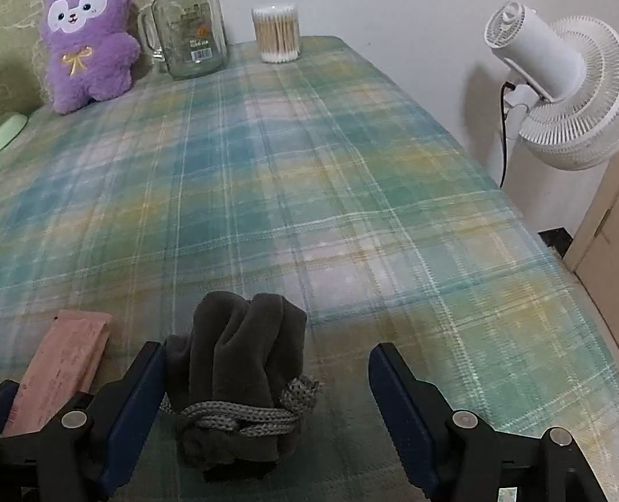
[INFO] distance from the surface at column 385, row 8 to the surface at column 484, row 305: 514 mm
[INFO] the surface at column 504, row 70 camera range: 566 mm
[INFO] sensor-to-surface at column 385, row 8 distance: 460 mm
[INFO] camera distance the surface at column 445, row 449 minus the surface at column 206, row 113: -229 mm
